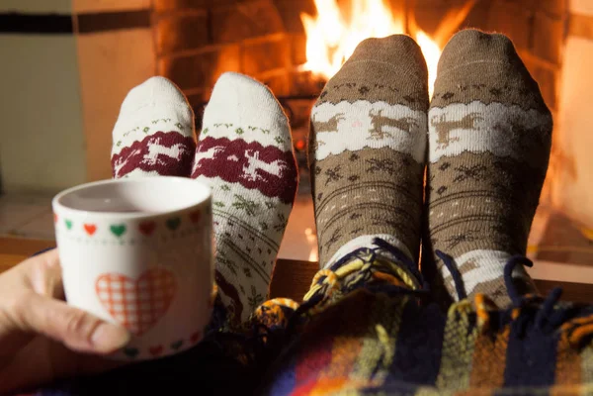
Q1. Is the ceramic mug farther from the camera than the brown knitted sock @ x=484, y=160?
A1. No

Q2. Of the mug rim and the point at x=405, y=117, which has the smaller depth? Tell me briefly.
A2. Closer: the mug rim

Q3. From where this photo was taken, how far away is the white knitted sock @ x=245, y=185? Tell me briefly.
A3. I'd say 87.4 cm.

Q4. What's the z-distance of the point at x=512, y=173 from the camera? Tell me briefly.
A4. Around 86.3 cm.

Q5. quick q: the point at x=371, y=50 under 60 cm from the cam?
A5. No

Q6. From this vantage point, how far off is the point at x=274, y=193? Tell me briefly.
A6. I'd estimate 88.6 cm.

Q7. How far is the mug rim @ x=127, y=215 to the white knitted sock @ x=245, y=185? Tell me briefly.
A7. About 38.6 cm, straight-line.

